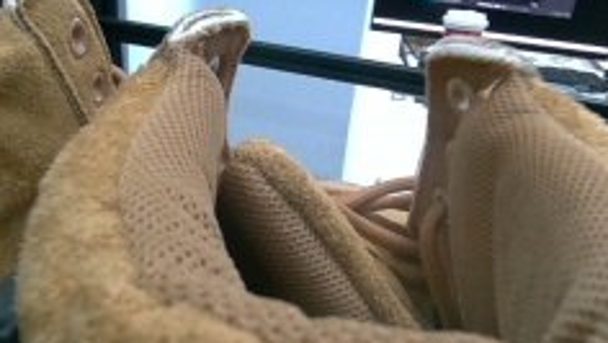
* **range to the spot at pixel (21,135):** 12.7 centimeters
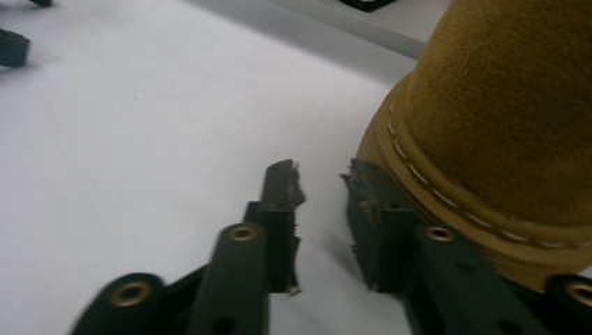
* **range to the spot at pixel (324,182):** 14.7 centimeters
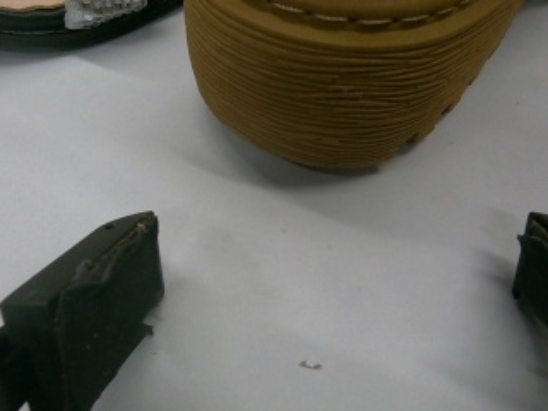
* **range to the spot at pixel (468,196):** 10.8 centimeters
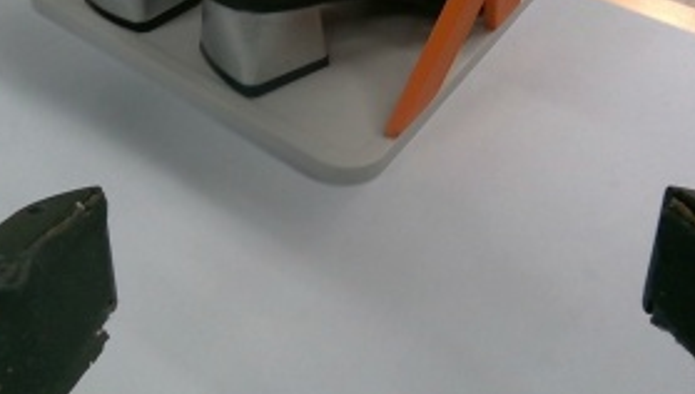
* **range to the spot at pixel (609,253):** 22.9 centimeters
